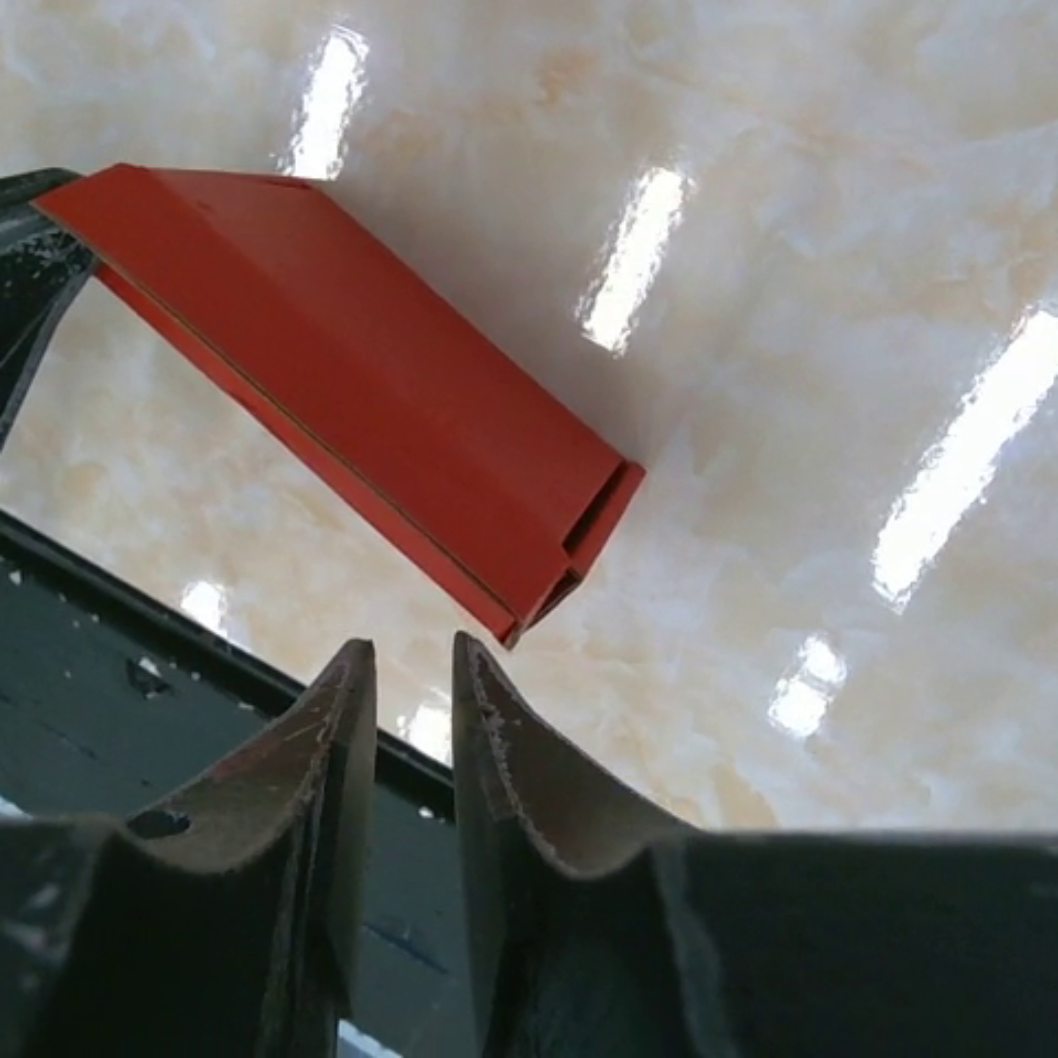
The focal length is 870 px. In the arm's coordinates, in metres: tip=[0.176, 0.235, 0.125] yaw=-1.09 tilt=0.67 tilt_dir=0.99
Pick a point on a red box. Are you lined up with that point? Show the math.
Red box: pixel (483, 479)
Going straight down, the gripper lands at: (467, 597)
Error right in the picture ≈ 0.002 m
Error up in the picture ≈ 0.024 m
Picture right, in the arm's axes = (cos(yaw), sin(yaw)) = (cos(-1.09), sin(-1.09)) = (0.462, -0.887)
Picture up, in the arm's axes = (-sin(yaw), cos(yaw)) = (0.887, 0.462)
Move = error right × picture right + error up × picture up = 0.002 × (0.462, -0.887) + 0.024 × (0.887, 0.462) = (0.022, 0.009) m
Goal = tip + move = (0.176, 0.235) + (0.022, 0.009) = (0.198, 0.244) m
Length of the move = √(0.022² + 0.009²) = 0.024 m
Lined up (within 0.02 m)? 0.024 ≥ 0.02, so no
